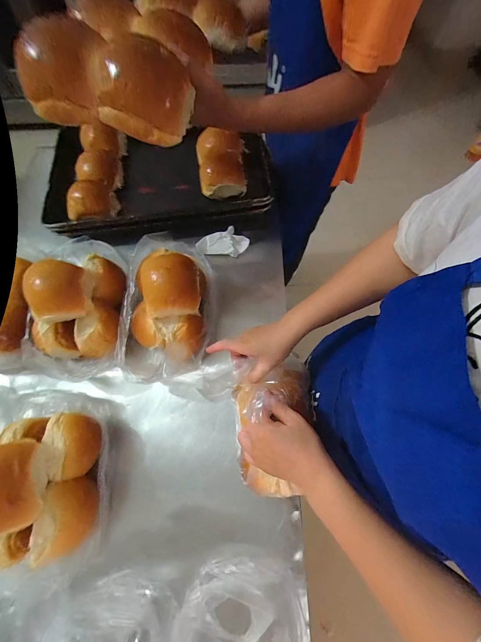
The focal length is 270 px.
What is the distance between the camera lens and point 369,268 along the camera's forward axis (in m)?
0.385

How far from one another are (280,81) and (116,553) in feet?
3.506

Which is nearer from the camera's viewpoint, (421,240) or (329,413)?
(421,240)

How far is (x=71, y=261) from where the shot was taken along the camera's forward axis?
27.33 inches

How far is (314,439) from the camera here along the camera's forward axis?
1.087 ft

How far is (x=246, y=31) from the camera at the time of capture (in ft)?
2.401

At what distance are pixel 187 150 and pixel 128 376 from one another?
656mm

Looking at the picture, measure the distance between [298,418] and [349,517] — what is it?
11.1cm

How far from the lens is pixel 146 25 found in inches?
15.99

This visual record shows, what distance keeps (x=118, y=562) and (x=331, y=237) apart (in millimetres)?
1898

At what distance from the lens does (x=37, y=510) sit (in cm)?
41.8

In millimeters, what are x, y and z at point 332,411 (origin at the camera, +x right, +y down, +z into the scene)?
(140, 137, 406)

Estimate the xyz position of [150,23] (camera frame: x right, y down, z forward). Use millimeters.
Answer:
(-136, -449, 404)

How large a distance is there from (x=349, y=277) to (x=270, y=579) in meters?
0.504

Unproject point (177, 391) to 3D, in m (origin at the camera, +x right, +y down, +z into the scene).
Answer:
(-0.142, 0.159, 0.608)

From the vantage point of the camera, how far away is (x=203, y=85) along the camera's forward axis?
40.8 cm

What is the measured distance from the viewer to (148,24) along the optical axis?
405 mm

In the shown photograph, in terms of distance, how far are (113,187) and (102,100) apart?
1.556 feet

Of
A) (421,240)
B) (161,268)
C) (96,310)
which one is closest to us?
(421,240)

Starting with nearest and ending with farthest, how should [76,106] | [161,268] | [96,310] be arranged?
[76,106] → [161,268] → [96,310]

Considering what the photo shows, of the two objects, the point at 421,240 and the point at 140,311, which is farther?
the point at 140,311

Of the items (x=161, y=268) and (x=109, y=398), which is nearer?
(x=161, y=268)

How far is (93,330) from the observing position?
565mm
